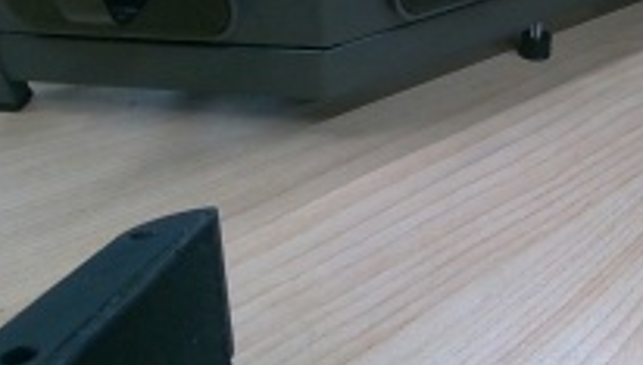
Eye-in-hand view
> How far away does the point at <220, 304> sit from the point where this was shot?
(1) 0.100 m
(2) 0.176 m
1
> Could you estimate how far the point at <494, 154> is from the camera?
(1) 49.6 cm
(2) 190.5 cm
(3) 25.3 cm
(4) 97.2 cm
3
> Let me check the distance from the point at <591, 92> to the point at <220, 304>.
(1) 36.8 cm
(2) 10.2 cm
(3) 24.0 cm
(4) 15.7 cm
3
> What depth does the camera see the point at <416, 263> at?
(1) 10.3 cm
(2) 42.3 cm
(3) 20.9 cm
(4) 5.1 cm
3
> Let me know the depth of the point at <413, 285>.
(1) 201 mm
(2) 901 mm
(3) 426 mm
1
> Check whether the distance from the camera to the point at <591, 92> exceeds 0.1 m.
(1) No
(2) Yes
2
